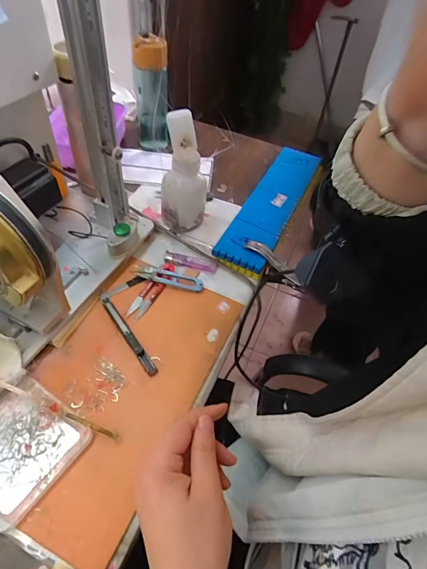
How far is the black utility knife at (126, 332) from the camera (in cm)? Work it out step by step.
Edge pixels: (103, 298), (154, 375)
Actual size across the line of sight ≈ 11.5 cm
Apparent size = √((154 - 103)² + (375 - 298)²) = 92 px
Focal length ≈ 350 px
Distance from the camera = focal length · actual size / apparent size = 350 · 11.5 / 92 = 43.8 cm
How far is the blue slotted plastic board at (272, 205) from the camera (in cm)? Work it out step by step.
Edge pixels: (298, 150), (232, 268)
Actual size across the line of sight ≈ 24.0 cm
Apparent size = √((298 - 232)² + (268 - 150)²) = 135 px
Distance from the camera = focal length · actual size / apparent size = 350 · 24.0 / 135 = 62.2 cm
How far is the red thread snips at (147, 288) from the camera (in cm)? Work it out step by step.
Edge pixels: (170, 263), (127, 318)
Actual size across the line of sight ≈ 9.5 cm
Apparent size = √((170 - 127)² + (318 - 263)²) = 70 px
Distance from the camera = focal length · actual size / apparent size = 350 · 9.5 / 70 = 47.5 cm
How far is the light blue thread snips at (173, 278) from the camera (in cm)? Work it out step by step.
Edge pixels: (135, 272), (203, 290)
Actual size across the line of sight ≈ 9.9 cm
Apparent size = √((203 - 135)² + (290 - 272)²) = 70 px
Distance from the camera = focal length · actual size / apparent size = 350 · 9.9 / 70 = 49.5 cm
